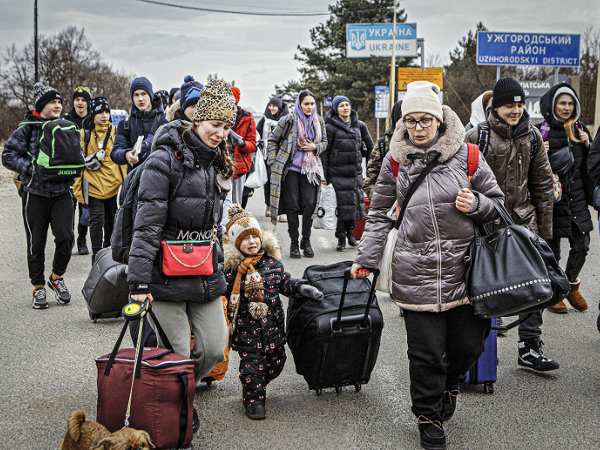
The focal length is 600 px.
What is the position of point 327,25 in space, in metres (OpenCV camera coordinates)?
(2.25, -16.63, 50.28)

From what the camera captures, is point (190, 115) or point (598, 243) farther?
point (598, 243)

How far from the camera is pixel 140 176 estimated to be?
3.45m

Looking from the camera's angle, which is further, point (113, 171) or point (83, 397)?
point (113, 171)

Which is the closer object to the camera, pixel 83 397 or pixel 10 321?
pixel 83 397

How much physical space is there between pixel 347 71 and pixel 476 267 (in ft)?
149

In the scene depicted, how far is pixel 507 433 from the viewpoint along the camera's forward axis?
143 inches

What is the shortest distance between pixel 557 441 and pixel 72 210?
16.5ft

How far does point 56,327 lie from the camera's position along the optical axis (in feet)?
18.5

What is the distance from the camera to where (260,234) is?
13.5 feet

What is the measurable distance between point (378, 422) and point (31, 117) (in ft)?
15.4

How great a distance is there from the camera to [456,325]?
3.46 meters

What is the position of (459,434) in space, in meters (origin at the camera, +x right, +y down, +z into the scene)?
(0.96, 1.26, 3.65)

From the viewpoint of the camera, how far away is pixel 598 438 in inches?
140

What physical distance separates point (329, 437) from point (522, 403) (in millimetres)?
1404

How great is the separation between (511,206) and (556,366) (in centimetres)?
125

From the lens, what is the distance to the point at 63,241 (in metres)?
6.30

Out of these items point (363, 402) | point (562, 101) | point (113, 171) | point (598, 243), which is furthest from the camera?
point (598, 243)

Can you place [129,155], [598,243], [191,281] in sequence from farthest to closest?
[598,243]
[129,155]
[191,281]

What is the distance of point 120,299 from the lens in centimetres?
568

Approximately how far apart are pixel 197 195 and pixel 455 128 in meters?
1.53

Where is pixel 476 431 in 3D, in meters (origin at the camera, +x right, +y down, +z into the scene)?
(1.07, 1.25, 3.67)

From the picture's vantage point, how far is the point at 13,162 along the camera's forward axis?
601 cm
